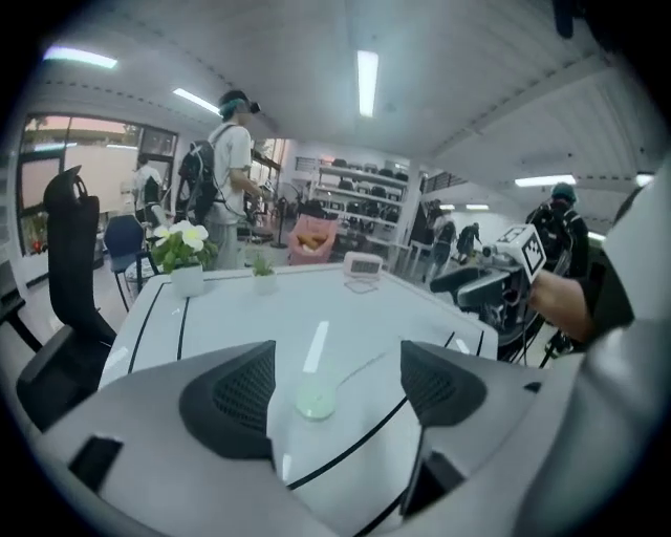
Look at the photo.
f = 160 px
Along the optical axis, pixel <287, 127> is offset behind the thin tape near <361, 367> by 2.63 m.
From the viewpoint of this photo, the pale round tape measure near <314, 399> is 0.16 m away.
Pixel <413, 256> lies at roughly 3.62 m from the camera.
